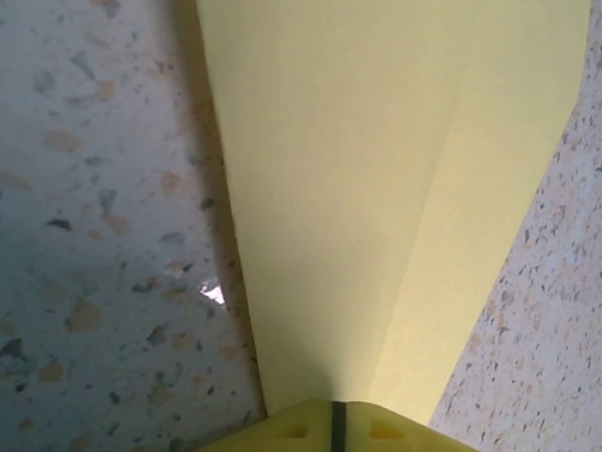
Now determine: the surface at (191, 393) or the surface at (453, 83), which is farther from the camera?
surface at (453, 83)
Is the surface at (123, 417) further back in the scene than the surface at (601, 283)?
No.
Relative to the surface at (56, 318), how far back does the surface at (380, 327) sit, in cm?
3.6
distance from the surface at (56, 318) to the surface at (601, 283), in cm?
16.6
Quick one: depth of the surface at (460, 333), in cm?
11.9
